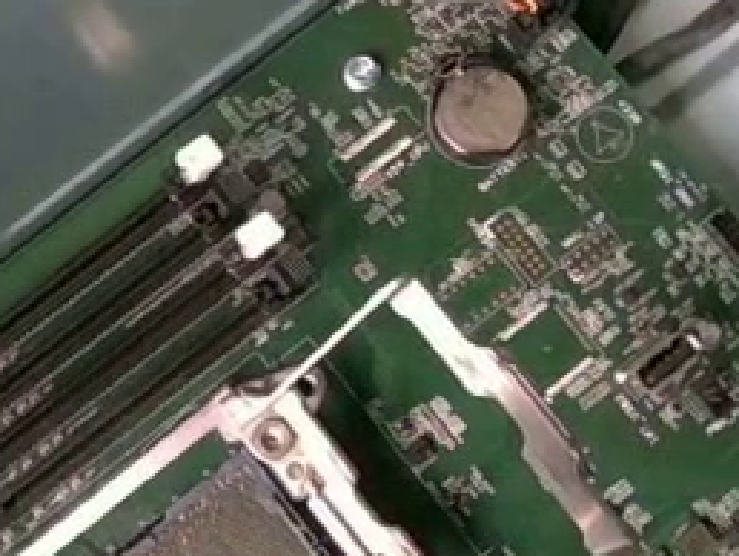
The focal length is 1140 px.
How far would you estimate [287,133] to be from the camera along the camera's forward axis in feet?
0.821

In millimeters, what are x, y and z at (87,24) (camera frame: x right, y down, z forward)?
(-47, -42, 185)

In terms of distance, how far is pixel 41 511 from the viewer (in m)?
0.242

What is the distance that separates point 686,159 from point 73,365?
141 millimetres

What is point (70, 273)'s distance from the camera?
0.803ft

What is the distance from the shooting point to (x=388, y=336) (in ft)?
0.805

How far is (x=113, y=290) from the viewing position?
244 mm

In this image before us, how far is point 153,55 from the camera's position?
217 millimetres

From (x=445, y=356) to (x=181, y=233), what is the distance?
63 mm

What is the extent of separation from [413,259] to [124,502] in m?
0.081

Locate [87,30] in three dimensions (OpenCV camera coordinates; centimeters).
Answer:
(-4.7, -4.1, 18.8)

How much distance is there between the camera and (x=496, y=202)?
0.248 meters

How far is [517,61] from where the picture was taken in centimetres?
25.1

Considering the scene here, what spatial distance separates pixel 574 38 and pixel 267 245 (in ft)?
0.273

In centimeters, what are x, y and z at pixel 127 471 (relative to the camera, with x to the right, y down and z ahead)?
(-5.2, 4.1, 24.2)

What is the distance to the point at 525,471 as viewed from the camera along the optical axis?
24.2 centimetres

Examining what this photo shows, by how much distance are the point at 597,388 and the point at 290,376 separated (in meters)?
0.068

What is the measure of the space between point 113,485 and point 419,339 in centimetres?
7.3
